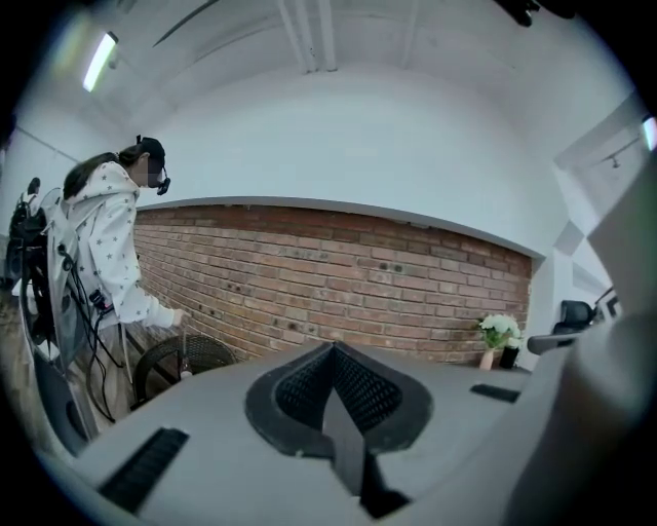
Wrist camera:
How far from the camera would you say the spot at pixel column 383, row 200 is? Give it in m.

That's 0.599 metres.

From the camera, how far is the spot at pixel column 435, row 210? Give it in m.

Estimated at 0.574 metres.

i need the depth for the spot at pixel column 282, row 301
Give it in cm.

72.6 centimetres from the camera.

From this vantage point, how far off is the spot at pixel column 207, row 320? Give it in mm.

The spot at pixel column 207, row 320 sits about 751 millimetres away.

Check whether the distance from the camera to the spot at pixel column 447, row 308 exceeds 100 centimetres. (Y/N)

N

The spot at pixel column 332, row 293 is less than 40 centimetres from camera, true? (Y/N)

N

